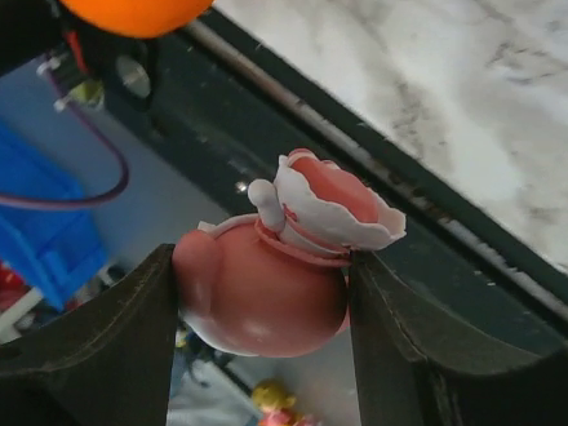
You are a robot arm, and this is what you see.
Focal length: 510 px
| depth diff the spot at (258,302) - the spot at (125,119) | -252 millimeters. |
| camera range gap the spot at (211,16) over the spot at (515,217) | 38 millimeters. |
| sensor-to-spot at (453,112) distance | 203 millimeters. |
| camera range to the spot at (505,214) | 222 millimeters. |
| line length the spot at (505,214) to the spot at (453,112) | 54 millimeters. |
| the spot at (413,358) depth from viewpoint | 67 millimeters. |
